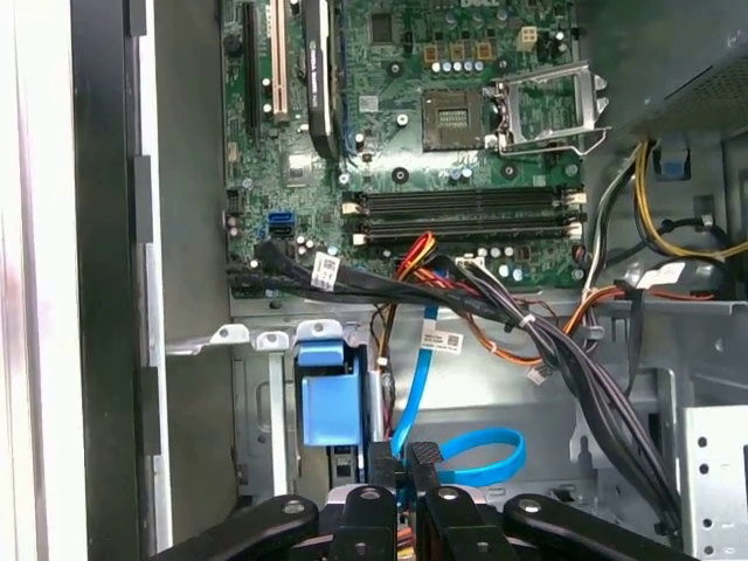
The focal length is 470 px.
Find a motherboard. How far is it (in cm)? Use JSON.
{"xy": [365, 111], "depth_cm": 32.0}
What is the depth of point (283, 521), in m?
0.10
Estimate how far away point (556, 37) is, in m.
0.32
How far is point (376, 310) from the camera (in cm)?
28.9
